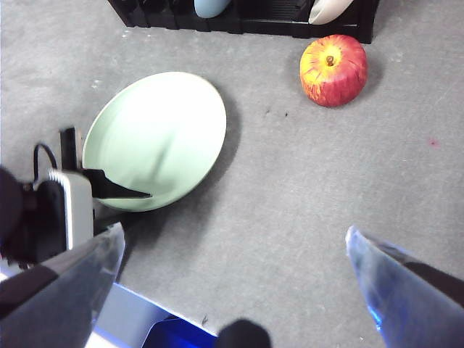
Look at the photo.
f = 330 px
- Suppose the right side of the image were blacked out. Would the apple be hidden?
= yes
- Pulling the apple toward the side edge of the photo it's closest to: right or left?
= right
